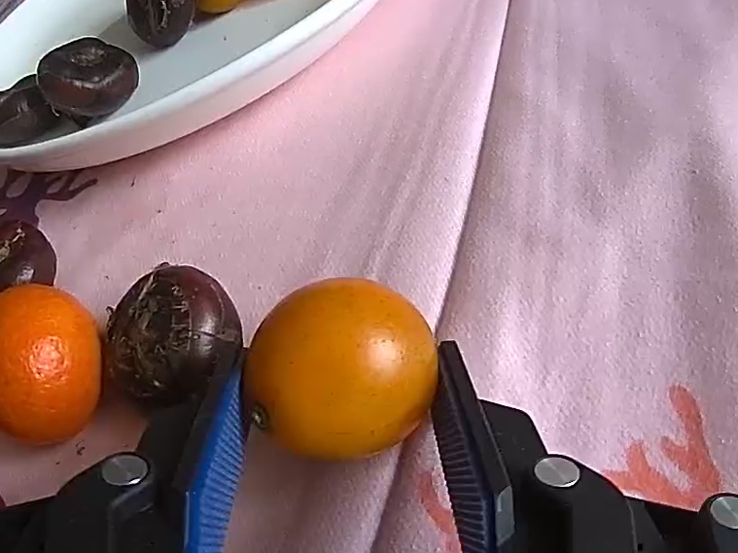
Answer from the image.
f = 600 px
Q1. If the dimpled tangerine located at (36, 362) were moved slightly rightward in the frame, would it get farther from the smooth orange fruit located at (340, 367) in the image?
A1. No

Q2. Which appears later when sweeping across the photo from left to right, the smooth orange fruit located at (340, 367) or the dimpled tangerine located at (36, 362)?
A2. The smooth orange fruit

